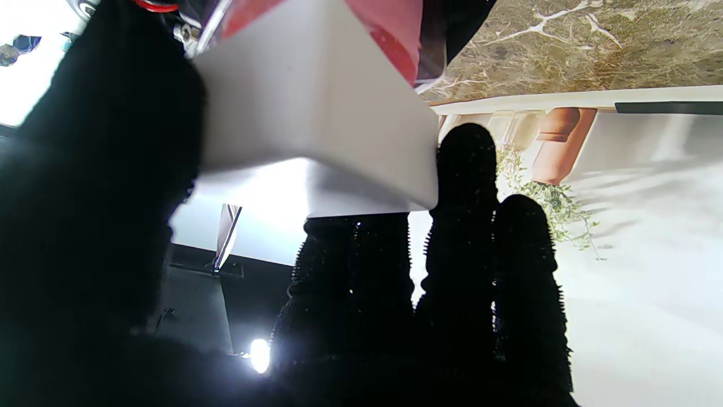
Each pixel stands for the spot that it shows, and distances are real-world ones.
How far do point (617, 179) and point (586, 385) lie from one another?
0.33m

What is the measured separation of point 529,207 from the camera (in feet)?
0.34

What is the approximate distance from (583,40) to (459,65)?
23.1cm

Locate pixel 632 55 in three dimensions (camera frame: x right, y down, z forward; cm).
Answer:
(33.4, -19.2, 38.0)

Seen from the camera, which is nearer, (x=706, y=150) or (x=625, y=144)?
(x=706, y=150)

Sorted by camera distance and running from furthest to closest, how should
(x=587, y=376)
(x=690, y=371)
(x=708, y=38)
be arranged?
(x=587, y=376) > (x=690, y=371) > (x=708, y=38)

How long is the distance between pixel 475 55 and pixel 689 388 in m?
0.56

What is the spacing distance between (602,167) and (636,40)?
0.24 meters

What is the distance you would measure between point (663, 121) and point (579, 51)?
19.9cm

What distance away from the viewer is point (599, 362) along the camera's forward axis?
1.503ft

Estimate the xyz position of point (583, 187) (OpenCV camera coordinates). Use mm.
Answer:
(390, -37, 550)

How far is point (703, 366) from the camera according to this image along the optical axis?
1.204ft

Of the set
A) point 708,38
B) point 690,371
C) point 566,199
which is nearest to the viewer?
point 708,38

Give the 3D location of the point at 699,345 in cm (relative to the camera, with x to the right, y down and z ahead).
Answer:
(41.8, 17.1, 37.6)

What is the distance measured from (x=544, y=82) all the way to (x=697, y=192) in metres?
0.27

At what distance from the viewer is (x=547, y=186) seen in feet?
2.00

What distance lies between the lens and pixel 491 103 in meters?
0.73

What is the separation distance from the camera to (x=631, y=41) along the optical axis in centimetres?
35.8

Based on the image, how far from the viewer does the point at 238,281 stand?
3574 millimetres

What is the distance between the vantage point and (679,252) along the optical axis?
0.42 metres

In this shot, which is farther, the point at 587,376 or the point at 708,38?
the point at 587,376

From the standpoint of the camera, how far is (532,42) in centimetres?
43.5
